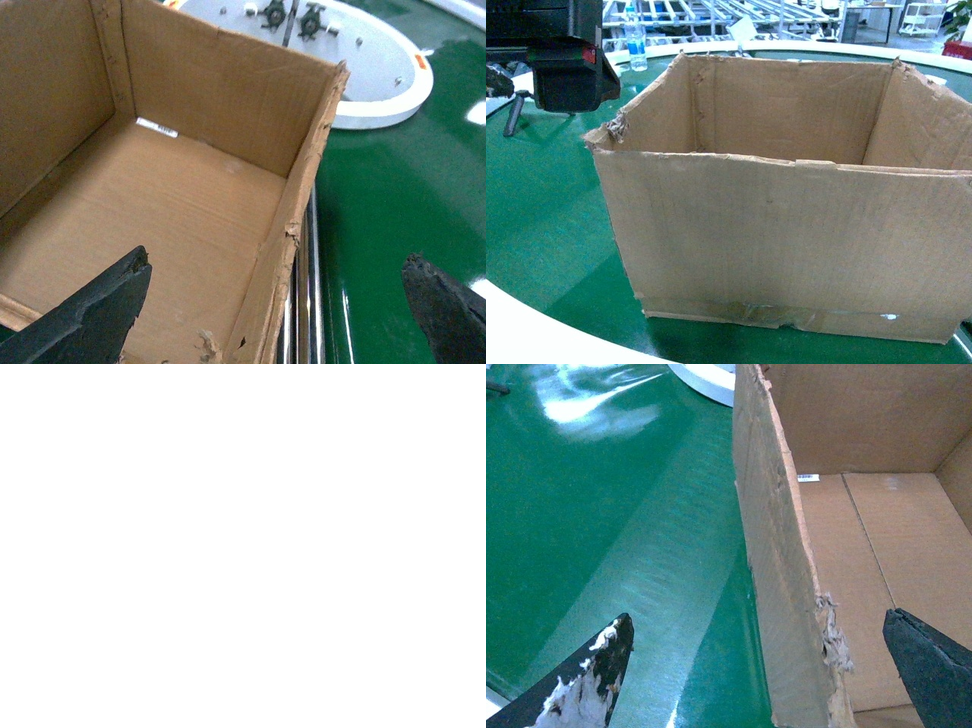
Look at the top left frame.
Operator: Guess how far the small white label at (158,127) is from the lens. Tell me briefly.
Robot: Roughly 48.1 cm.
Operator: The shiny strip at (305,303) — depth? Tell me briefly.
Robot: About 35.9 cm.
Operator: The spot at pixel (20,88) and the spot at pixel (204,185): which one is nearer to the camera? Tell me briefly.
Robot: The spot at pixel (20,88), it seems.
